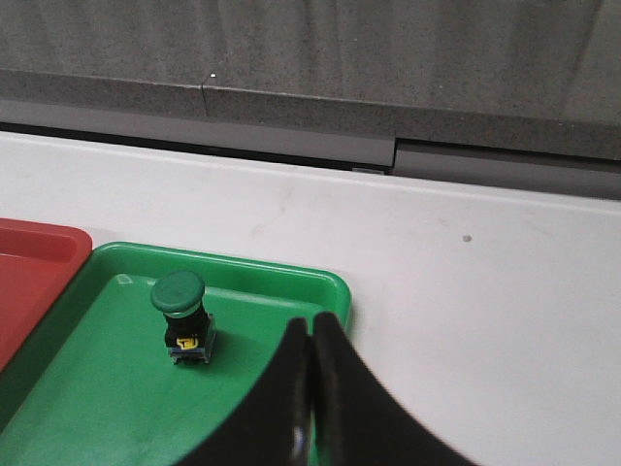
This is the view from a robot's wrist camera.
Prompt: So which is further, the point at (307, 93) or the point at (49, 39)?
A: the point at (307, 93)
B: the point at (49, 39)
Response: B

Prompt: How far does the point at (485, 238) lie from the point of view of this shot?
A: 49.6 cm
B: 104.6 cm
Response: A

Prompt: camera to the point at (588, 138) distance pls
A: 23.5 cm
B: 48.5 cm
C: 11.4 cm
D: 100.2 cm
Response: B

